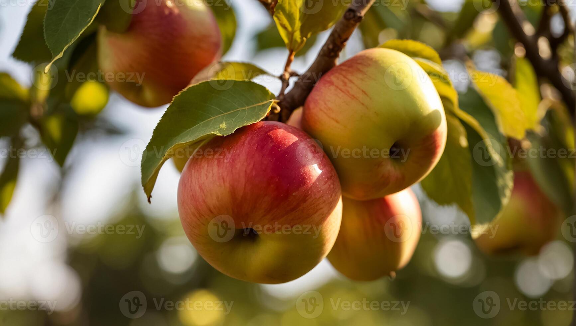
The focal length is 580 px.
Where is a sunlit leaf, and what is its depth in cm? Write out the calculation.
Position in the image: (202, 119)
Endpoints: (142, 161), (259, 84)
Span in the image = √((259 - 142)² + (161 - 84)²) = 140 px
Real span ≈ 5.8 cm
Distance = focal length × real span / span in the image = 580 × 5.8 / 140 = 24.0 cm
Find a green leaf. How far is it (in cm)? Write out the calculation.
Position in the image: (487, 159)
Endpoints: (475, 90), (495, 218)
Span in the image = √((495 - 475)² + (218 - 90)²) = 130 px
Real span ≈ 6.7 cm
Distance = focal length × real span / span in the image = 580 × 6.7 / 130 = 29.9 cm
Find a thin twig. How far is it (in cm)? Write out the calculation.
Position in the image: (286, 74)
Endpoints: (280, 99), (292, 51)
Span in the image = √((292 - 280)² + (99 - 51)²) = 49 px
Real span ≈ 2.4 cm
Distance = focal length × real span / span in the image = 580 × 2.4 / 49 = 28.4 cm
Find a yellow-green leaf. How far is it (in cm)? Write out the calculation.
Position in the image: (453, 171)
Endpoints: (447, 104), (450, 204)
Span in the image = √((450 - 447)² + (204 - 104)²) = 100 px
Real span ≈ 5.2 cm
Distance = focal length × real span / span in the image = 580 × 5.2 / 100 = 30.2 cm
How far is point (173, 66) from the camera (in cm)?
30.3
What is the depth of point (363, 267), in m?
0.311
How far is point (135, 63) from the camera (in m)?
0.298
